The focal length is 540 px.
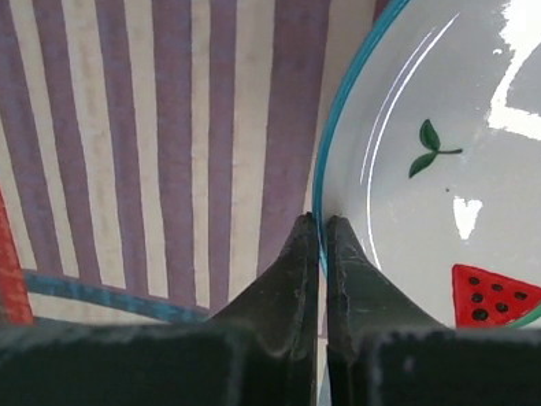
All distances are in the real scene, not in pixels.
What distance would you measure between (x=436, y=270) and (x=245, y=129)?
0.073 meters

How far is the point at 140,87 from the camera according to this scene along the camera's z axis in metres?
0.167

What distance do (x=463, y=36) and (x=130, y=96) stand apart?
103 millimetres

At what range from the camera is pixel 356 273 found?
0.101 metres

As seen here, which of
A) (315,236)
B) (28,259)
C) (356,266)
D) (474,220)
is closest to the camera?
(356,266)

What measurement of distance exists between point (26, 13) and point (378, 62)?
10.7cm

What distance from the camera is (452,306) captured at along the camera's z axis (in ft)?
0.555

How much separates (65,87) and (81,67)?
1.0 centimetres

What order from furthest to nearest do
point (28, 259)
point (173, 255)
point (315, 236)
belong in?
point (28, 259), point (173, 255), point (315, 236)

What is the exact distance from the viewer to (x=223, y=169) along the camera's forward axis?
178 mm

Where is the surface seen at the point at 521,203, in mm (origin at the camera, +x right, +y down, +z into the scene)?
(71, 0, 144)

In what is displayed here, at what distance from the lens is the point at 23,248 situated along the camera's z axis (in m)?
0.222

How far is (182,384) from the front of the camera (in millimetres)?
34

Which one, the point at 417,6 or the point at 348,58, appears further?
the point at 348,58

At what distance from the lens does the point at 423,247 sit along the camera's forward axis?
15.6 cm

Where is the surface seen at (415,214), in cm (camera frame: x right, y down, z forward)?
(4.2, 0.3, 15.0)

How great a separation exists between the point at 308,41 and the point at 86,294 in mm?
145

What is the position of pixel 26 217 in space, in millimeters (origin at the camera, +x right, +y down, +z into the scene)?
(-91, 5, 212)

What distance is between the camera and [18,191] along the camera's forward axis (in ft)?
0.676

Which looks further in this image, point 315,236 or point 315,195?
point 315,195

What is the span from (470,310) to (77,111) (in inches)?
5.63

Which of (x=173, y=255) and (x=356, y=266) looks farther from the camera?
(x=173, y=255)

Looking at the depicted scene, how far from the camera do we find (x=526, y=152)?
0.442 feet
